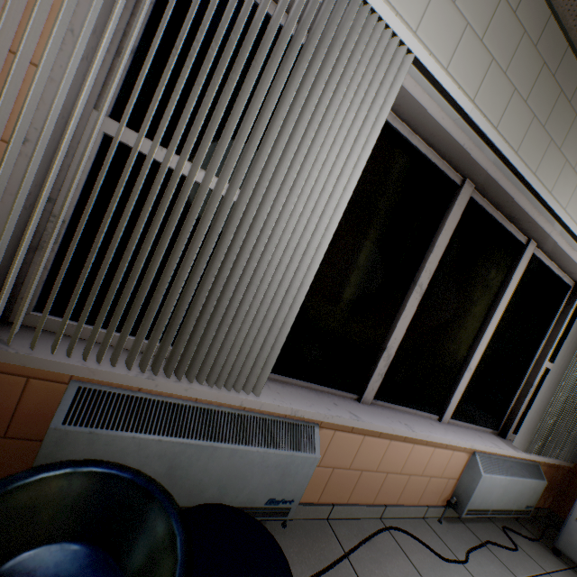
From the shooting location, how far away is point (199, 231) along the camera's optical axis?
1.07m

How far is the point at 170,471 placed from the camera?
1.21 meters

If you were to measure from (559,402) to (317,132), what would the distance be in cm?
307

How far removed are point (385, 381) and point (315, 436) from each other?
29.1 inches

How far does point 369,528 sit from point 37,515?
209 cm

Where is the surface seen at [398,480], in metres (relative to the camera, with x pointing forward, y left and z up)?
(2.09, -0.79, -1.39)

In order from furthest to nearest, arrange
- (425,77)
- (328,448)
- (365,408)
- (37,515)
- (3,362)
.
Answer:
(365,408)
(328,448)
(425,77)
(3,362)
(37,515)

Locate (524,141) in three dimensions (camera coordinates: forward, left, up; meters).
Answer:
(1.80, -1.47, 0.91)

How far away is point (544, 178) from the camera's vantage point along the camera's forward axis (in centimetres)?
196

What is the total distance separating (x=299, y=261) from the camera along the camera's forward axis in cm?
128

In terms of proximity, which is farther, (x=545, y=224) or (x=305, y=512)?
(x=545, y=224)

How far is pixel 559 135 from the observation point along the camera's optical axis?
1918mm

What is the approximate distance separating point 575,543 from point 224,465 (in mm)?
3328

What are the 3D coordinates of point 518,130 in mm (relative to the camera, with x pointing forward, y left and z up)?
(1758, -1404, 964)

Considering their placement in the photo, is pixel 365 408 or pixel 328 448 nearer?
pixel 328 448

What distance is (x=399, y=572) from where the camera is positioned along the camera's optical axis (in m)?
1.70

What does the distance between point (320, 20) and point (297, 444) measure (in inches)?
72.7

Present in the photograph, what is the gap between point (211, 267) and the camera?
1.12m

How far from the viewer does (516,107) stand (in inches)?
67.2

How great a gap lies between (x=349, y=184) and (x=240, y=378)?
97cm

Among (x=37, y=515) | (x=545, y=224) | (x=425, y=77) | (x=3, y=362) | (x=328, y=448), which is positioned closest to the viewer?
(x=37, y=515)

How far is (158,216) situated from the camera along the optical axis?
997 millimetres

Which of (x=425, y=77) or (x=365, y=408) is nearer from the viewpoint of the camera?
(x=425, y=77)
